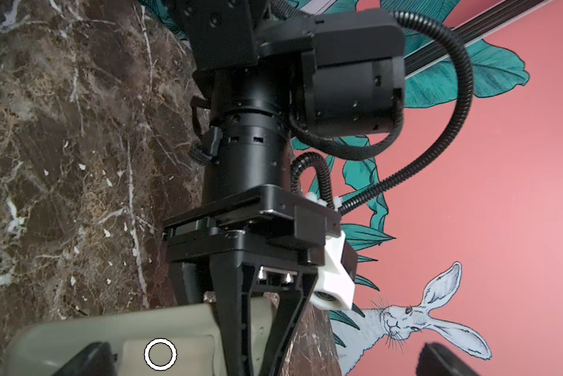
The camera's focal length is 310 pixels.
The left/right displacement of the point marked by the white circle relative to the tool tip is 41 mm to the left.
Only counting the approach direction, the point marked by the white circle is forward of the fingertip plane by 23 mm.
